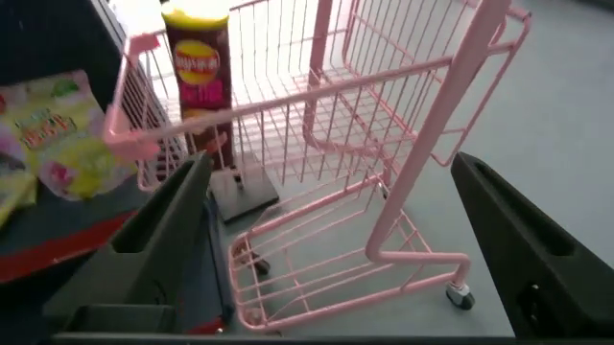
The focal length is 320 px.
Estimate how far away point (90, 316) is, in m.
0.061
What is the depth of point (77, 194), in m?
0.567
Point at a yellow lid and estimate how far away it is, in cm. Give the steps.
Location: (201, 14)
Edge pixels: (162, 14), (228, 14)
Span in pixels = 228 - 162 = 66 px
True span: about 6.4 cm
Distance from the camera = focal length * true span / span in pixels = 320 * 6.4 / 66 = 31.0 cm
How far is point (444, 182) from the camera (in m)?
1.159
